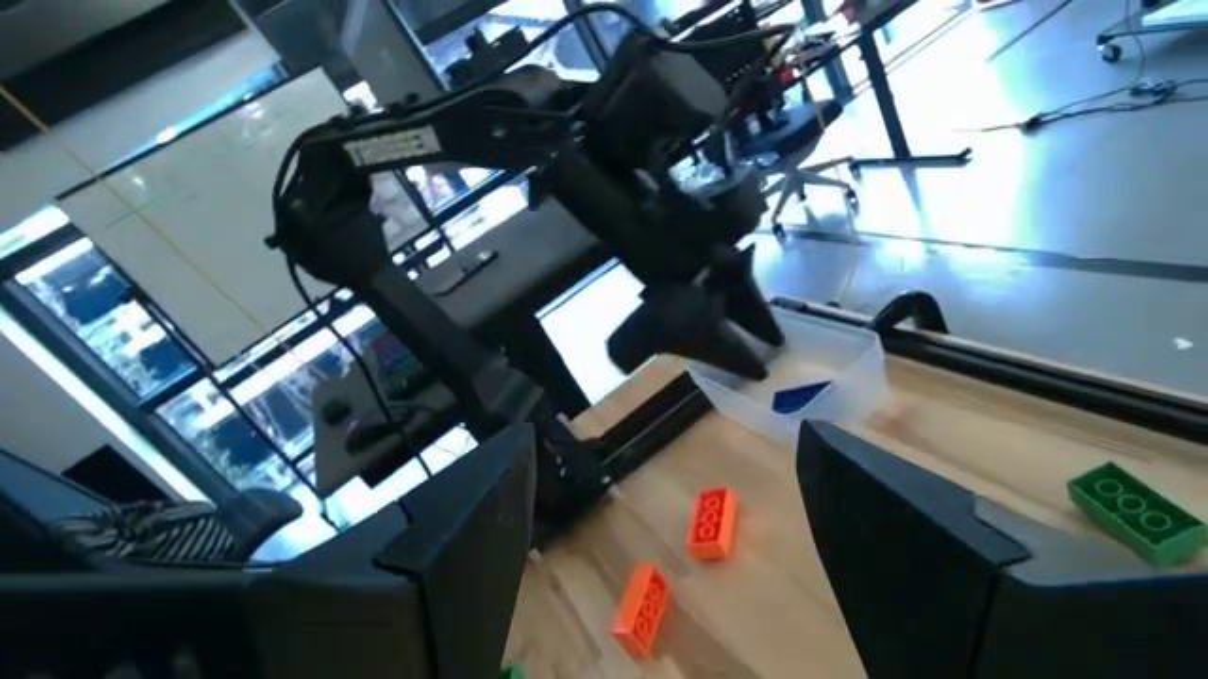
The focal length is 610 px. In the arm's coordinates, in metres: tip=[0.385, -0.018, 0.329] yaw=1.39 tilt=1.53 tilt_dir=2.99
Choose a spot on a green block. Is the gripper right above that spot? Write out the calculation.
Green block: pixel (1142, 519)
Where the gripper would land: below the image
Error right in the image ≈ 0.181 m
Error up in the image ≈ 0.205 m
Image right, in the arm's axes = (cos(yaw), sin(yaw)) = (cos(1.39), sin(1.39)) = (0.180, 0.984)
Image up, in the arm's axes = (-sin(yaw), cos(yaw)) = (-0.984, 0.180)
Move = error right · image right + error up · image up = 0.181 · (0.180, 0.984) + 0.205 · (-0.984, 0.180) = (-0.169, 0.215) m
Goal = tip + move = (0.385, -0.018) + (-0.169, 0.215) = (0.216, 0.197) m
Distance to move = √((-0.169)² + 0.215²) = 0.273 m
Lined up (within 0.02 m)? 0.273 ≥ 0.02, so no
